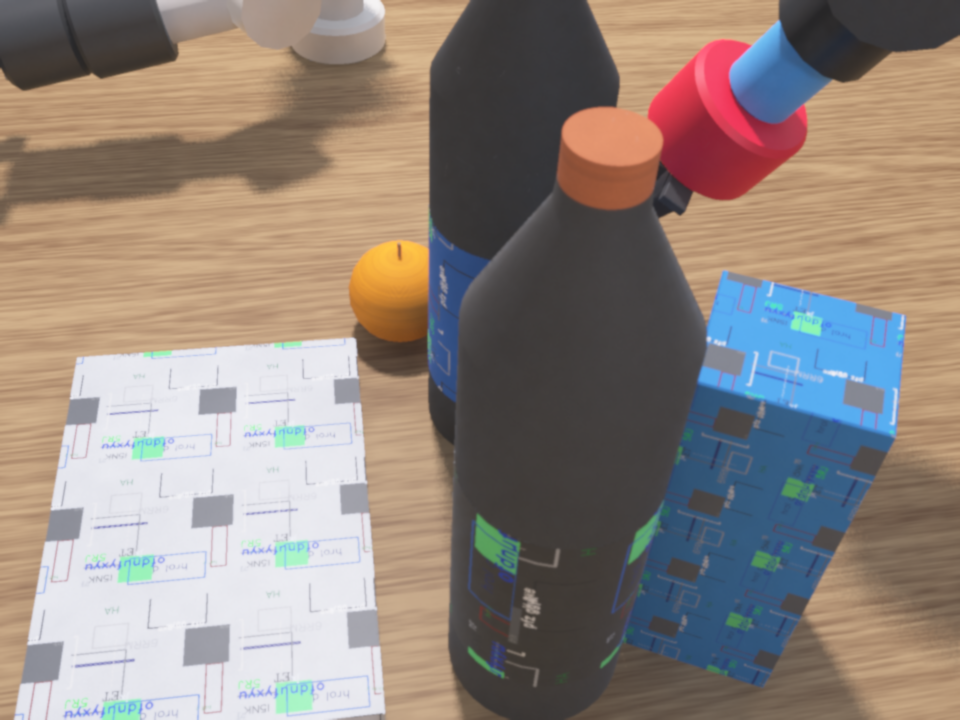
**Question:** Quick one: depth of the box @ (767, 472)? Measure in cm. Format: JSON
**Answer:** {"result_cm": 40.9}

**Question:** distance camera the bottle @ (567, 426)
Measure in cm. Format: JSON
**Answer:** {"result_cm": 33.8}

**Question:** How much more depth does the point at (910, 612) have than the point at (741, 583)? Measure in cm. Format: JSON
**Answer:** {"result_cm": 8.9}

**Question:** What is the Euclidean distance between the bottle @ (567, 426) and the box @ (767, 472)? Measure in cm. Format: JSON
**Answer:** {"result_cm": 11.3}

